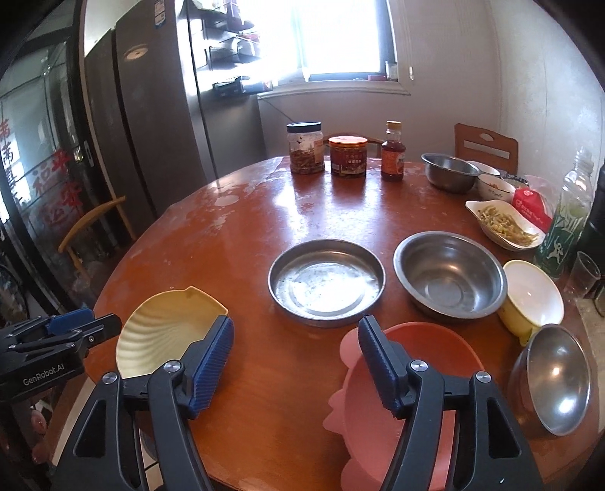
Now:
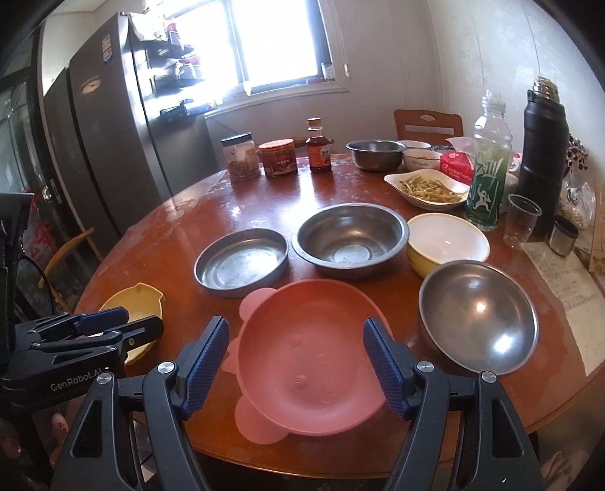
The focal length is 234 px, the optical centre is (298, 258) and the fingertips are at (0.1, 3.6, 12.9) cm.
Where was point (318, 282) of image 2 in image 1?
[428, 327]
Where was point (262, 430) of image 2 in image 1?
out of view
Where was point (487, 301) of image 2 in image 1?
[560, 367]
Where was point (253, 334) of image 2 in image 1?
[362, 388]
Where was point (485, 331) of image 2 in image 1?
[551, 392]
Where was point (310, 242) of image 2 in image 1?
[407, 269]
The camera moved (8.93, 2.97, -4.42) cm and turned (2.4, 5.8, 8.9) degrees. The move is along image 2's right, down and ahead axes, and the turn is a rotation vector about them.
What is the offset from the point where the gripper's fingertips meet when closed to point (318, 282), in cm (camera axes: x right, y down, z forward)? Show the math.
Same point in image 1: (428, 327)
Lens distortion: too large to triangulate
Estimated depth ≈ 24.0 cm
Right of the camera = (x - centre x) * depth / focal length = (318 - 298) * 24.0 / 234 = 2.1 cm
Down from the camera = (y - centre y) * depth / focal length = (282 - 258) * 24.0 / 234 = 2.5 cm
Offset = (right, down, depth) - fingertips = (2.1, 2.5, 24.0) - (0.1, 3.6, 12.9) = (2.0, -1.1, 11.1) cm
Would closing now pinch that exact spot? no
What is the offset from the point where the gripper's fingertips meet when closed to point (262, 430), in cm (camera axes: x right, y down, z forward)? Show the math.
Same point in image 1: out of view, so can't triangulate
Estimated depth ≈ 13.2 cm
Right of the camera ≈ -2.6 cm
Down from the camera ≈ 12.3 cm
Offset = (right, down, depth) - fingertips = (-2.6, 12.3, 13.2) - (0.1, 3.6, 12.9) = (-2.7, 8.7, 0.3) cm
Would closing now pinch that exact spot? no
